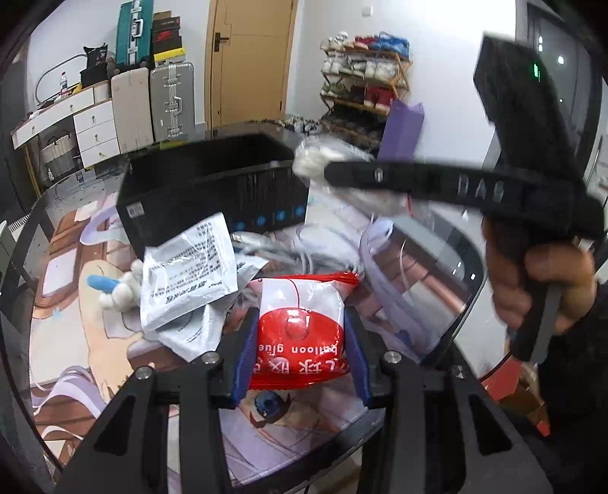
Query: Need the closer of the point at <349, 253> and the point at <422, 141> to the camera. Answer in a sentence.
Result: It's the point at <349, 253>.
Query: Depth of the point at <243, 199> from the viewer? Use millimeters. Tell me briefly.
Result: Around 191 millimetres.
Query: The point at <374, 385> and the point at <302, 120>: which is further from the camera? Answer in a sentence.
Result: That would be the point at <302, 120>.
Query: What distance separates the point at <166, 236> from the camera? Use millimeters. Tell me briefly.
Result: Maybe 165 millimetres.
